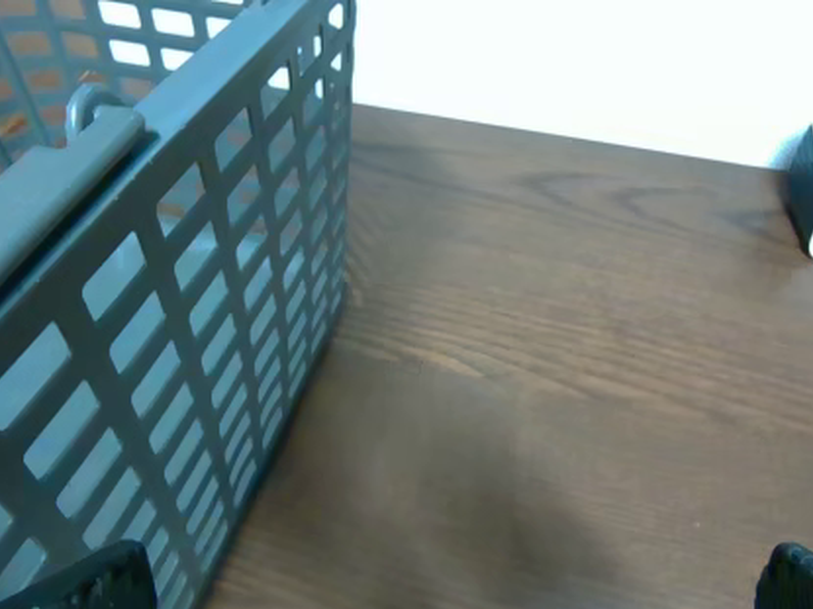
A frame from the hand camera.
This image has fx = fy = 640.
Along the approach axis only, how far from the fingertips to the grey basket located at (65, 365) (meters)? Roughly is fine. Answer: Along where the gripper points, the separation between its tips and the grey basket located at (65, 365) is 0.07 meters.
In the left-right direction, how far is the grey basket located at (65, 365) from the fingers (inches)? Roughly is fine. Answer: The left-right offset of the grey basket located at (65, 365) with respect to the end effector is 4 inches left.
